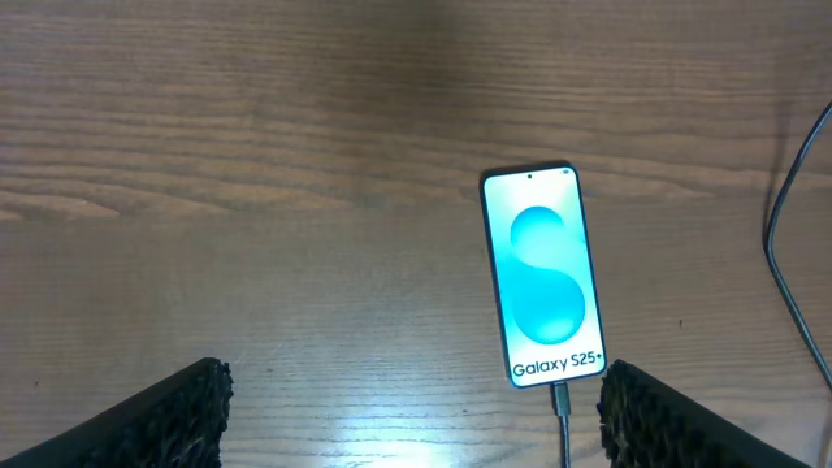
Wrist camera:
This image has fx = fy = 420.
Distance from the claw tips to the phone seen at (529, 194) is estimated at 241 millimeters.
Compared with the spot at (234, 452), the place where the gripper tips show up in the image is higher.
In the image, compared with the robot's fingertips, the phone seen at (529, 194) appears higher.
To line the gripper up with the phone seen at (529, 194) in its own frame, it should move 82 millimeters right and 39 millimeters down.
